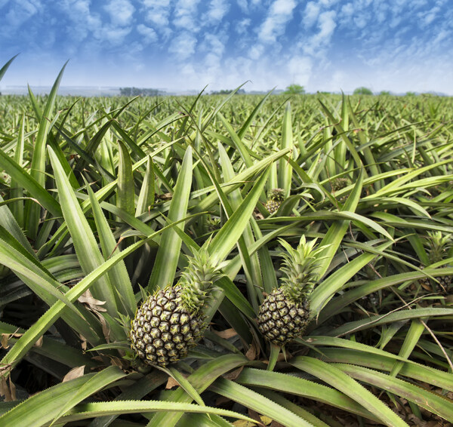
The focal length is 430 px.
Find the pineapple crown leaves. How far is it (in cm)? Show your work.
Pixel: (300, 268)
Edge pixels: (294, 302), (304, 236)
Size in the image = sqrt((304 - 294)^2 + (302 - 236)^2) = 67 px
True size: about 14.6 cm
Distance = focal length * true size / size in the image = 430 * 14.6 / 67 = 93.7 cm
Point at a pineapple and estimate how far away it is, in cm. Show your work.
Pixel: (174, 315)
Edge pixels: (144, 360), (209, 259)
Size in the image = sqrt((209 - 144)^2 + (360 - 259)^2) = 120 px
True size: about 23.9 cm
Distance = focal length * true size / size in the image = 430 * 23.9 / 120 = 85.6 cm
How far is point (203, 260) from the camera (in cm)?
83.4
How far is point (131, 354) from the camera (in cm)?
89.6
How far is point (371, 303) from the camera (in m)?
1.327
